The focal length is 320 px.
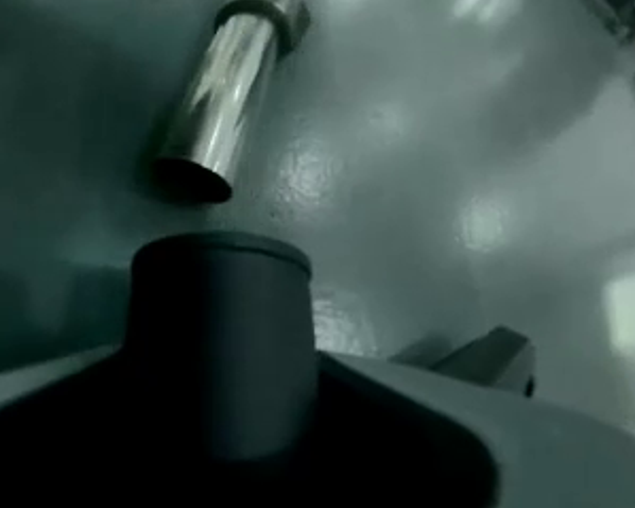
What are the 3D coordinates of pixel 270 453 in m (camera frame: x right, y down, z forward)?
(-0.009, 0.050, 0.076)

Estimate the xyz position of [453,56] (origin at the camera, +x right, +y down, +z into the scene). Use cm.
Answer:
(13.5, -17.2, 26.4)

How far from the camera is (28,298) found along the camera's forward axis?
100 millimetres

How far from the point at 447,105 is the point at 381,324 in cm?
17.6

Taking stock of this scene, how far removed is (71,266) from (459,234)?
21.4 cm

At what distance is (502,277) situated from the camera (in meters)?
0.21

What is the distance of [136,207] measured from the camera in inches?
5.00

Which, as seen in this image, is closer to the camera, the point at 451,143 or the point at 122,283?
the point at 122,283

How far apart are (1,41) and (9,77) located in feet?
0.12

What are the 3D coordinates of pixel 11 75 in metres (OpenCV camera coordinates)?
(-0.163, -0.094, 0.104)

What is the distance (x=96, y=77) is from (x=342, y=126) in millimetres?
147

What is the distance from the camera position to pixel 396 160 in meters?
0.20

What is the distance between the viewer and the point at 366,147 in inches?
7.42

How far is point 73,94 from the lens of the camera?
0.12 metres

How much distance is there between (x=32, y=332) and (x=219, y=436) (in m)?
0.09

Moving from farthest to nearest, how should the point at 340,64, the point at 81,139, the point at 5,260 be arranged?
the point at 340,64
the point at 81,139
the point at 5,260

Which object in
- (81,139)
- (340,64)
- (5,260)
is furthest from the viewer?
(340,64)

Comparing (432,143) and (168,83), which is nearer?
(168,83)

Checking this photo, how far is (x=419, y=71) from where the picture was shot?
0.23 m

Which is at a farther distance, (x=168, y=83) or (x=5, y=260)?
(x=168, y=83)

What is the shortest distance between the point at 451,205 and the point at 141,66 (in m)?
0.21

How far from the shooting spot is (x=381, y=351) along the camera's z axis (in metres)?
0.16

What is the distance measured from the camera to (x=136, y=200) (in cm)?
12.8
